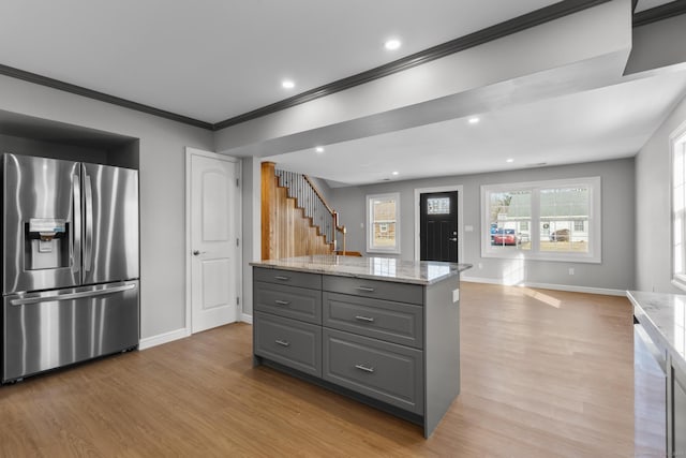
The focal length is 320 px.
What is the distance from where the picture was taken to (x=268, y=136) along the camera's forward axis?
3.47m

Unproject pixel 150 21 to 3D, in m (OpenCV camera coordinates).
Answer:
(-1.21, -1.30, 2.03)

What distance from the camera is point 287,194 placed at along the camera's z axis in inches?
249

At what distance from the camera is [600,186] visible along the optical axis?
19.6 ft

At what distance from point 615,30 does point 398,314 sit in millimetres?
2000

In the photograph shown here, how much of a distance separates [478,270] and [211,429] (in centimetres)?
663

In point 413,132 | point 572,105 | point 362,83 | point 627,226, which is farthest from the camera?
point 627,226

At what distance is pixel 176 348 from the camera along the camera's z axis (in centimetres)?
344

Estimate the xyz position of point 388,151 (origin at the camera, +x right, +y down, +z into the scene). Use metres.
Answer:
(0.74, -1.25, 5.23)

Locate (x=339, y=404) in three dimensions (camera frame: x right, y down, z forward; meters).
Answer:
(-0.03, 1.25, 2.30)

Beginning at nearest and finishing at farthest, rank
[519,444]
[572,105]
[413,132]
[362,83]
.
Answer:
[519,444] → [362,83] → [572,105] → [413,132]

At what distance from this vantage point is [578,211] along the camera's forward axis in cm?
622

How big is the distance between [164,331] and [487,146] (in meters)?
4.95

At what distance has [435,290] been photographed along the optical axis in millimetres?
2049

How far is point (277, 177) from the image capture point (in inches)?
249

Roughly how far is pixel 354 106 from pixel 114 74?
2025 mm

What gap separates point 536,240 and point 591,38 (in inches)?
221

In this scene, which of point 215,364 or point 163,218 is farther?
point 163,218

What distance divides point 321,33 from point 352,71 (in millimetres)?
541

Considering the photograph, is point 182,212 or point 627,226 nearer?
point 182,212

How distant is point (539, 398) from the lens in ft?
7.75

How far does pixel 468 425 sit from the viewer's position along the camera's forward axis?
2064 mm

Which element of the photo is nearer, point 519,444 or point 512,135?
point 519,444
